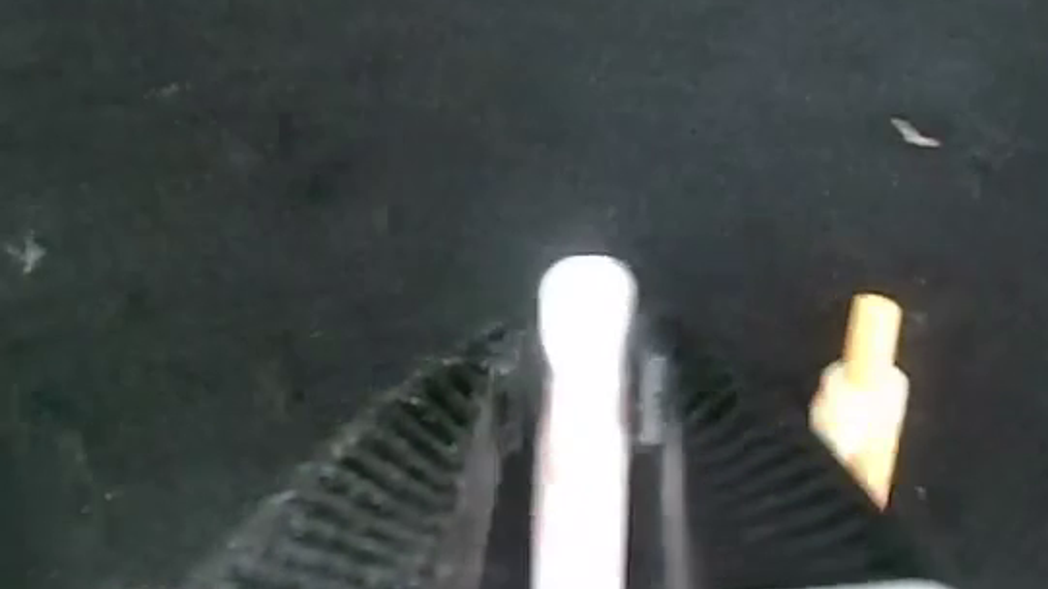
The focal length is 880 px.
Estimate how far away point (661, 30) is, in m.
0.120
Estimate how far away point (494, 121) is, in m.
0.122
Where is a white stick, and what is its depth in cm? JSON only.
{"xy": [587, 293], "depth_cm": 12.5}
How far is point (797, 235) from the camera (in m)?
0.128
